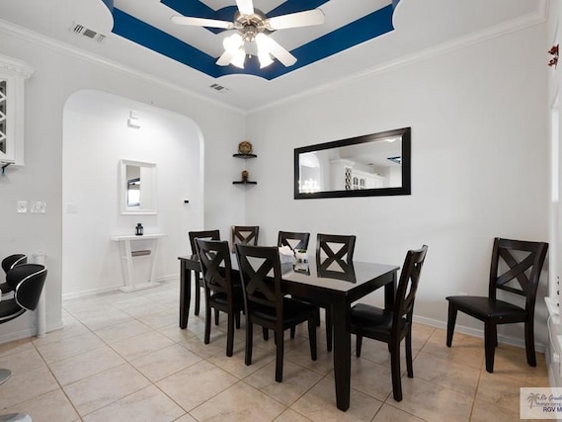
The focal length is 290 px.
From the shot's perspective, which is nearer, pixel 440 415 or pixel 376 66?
pixel 440 415

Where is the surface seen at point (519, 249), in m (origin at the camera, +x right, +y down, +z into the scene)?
(2.01, 0.32, 2.44)

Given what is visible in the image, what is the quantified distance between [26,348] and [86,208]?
7.20 feet

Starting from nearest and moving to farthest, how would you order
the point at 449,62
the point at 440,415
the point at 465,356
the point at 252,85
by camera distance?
1. the point at 440,415
2. the point at 465,356
3. the point at 449,62
4. the point at 252,85

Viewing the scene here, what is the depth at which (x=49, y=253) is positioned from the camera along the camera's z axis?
2.82 metres

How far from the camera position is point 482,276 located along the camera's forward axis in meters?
2.73

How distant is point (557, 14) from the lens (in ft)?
6.34

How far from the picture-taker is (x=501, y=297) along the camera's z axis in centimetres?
265

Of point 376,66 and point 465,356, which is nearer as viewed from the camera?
point 465,356

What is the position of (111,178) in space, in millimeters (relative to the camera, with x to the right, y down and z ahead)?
(-2620, -504, 4390)

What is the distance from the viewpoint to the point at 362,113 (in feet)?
11.5

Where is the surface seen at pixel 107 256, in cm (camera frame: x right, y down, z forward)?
(-266, 69, 435)

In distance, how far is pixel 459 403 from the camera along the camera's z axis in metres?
1.78

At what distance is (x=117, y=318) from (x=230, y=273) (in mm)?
1817

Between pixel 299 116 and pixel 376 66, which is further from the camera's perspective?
pixel 299 116

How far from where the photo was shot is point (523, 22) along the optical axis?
8.25 ft

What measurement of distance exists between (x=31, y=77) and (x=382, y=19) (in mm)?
3381

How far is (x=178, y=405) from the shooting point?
1.75 metres

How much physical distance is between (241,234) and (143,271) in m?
1.75

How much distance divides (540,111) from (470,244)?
4.17 feet

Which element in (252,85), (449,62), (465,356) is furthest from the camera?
(252,85)

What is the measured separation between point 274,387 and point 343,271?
97 centimetres

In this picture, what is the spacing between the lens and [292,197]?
4.22 meters
